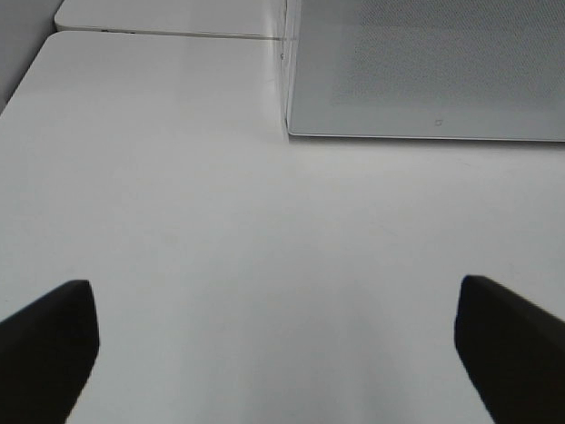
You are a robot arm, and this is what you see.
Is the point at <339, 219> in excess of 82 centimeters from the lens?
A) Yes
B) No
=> B
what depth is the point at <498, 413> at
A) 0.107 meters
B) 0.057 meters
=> A
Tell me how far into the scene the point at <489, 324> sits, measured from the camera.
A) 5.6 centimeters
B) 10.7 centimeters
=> B
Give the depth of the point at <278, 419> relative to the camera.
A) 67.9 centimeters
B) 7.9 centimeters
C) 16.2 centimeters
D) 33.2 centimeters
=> D
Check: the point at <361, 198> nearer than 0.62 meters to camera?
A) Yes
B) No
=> A
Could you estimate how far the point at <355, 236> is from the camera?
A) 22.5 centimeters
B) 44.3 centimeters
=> B
